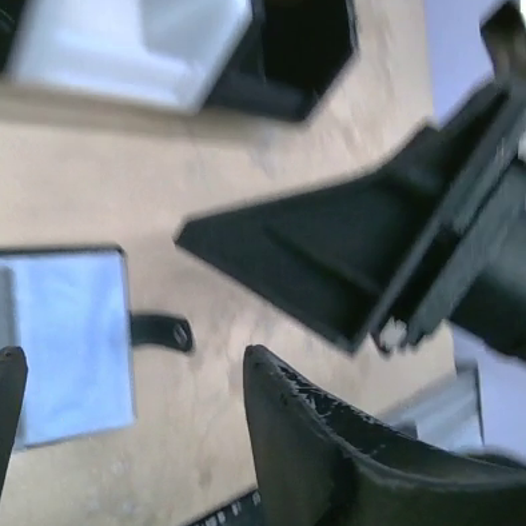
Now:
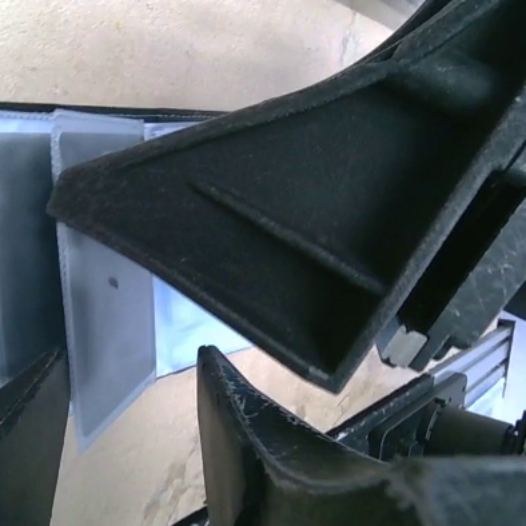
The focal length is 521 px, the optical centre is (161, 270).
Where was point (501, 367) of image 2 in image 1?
[472, 412]
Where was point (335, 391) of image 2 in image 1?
moved
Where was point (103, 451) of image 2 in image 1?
out of view
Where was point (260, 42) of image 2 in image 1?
[100, 186]
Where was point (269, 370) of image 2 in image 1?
[159, 441]
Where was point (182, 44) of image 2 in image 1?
[23, 206]
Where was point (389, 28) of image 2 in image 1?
[238, 144]
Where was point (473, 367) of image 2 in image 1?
[429, 414]
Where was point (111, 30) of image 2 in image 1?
out of view
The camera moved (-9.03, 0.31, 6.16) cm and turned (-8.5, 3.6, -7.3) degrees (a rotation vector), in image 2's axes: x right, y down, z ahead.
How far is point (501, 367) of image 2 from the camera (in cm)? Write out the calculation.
In image 1: (472, 412)
Lens distortion: small
With the camera's turn undone = (472, 412) rotated by (8.5, -3.6, 7.3) degrees = (406, 362)
Parallax in x = 406 − 501 = -95 px
Pixels from centre = 406 − 161 = 245 px
Depth = (focal length × move right − pixels from centre × move ahead) ÷ parallax = (521 × (-9.03) − 245 × 6.16) ÷ (-95) = (-4704.63 − 1509.2) ÷ (-95) = -6213.83 ÷ (-95) = 65.4 cm
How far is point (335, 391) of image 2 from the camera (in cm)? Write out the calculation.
In image 1: it moved, so can't triangulate
Depth ≈ 10.7 cm
